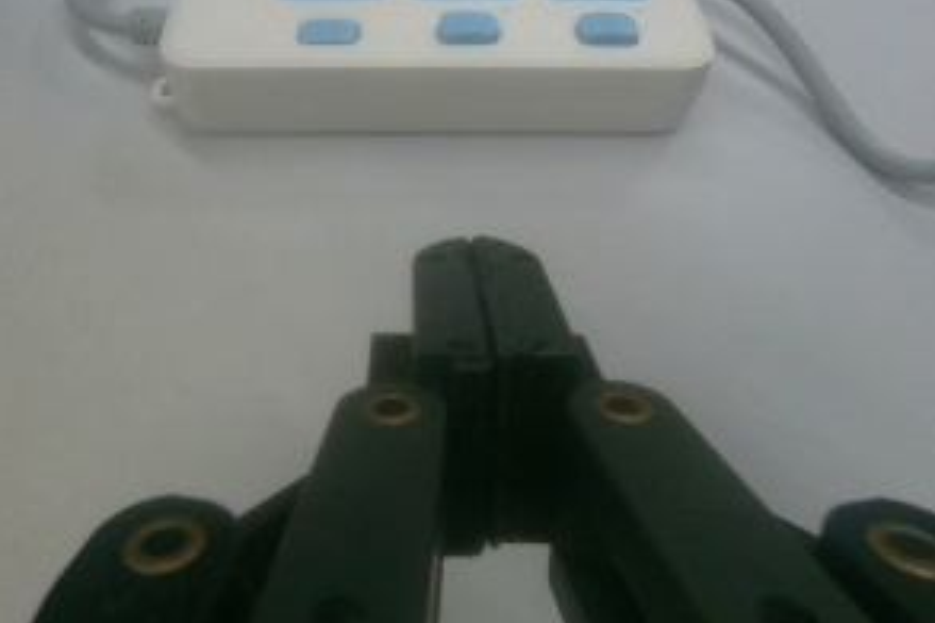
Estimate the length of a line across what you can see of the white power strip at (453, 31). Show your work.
Real size ≈ 16.5 cm
Endpoints: (164, 31), (706, 31)
Apparent size = 706 − 164 = 542 px
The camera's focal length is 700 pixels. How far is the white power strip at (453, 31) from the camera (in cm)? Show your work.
Depth = focal length × real size / apparent size = 700 × 16.5 / 542 = 21.3 cm
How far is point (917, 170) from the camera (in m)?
0.209
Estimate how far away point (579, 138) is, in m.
0.225
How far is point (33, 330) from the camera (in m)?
0.183
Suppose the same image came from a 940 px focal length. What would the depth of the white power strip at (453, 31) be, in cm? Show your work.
Depth = focal length × real size / apparent size = 940 × 16.5 / 542 = 28.6 cm
